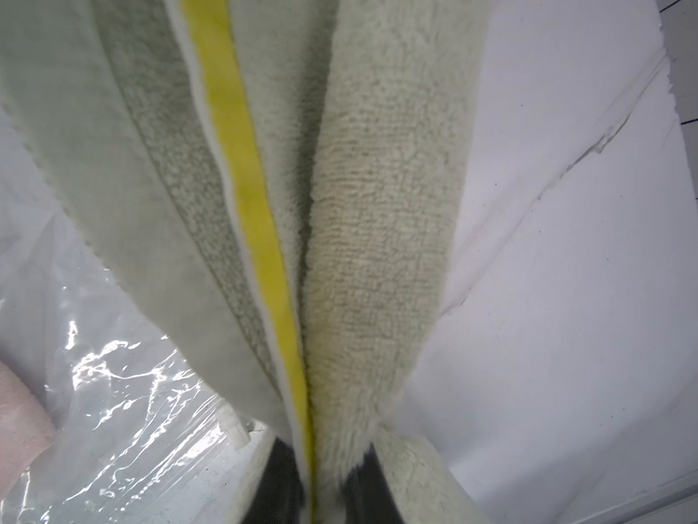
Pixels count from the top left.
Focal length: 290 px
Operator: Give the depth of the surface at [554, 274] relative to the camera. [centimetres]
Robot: Roughly 21.9 centimetres from the viewpoint.
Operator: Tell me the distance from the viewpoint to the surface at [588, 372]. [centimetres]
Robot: I'd estimate 22.9 centimetres.
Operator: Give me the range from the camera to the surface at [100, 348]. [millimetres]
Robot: Estimated at 185 millimetres.
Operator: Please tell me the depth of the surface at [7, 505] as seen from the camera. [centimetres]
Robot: It's roughly 18.6 centimetres from the lens.
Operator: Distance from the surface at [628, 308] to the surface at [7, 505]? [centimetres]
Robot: Looks like 46.0 centimetres.
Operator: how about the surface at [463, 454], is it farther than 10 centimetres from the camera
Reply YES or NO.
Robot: YES
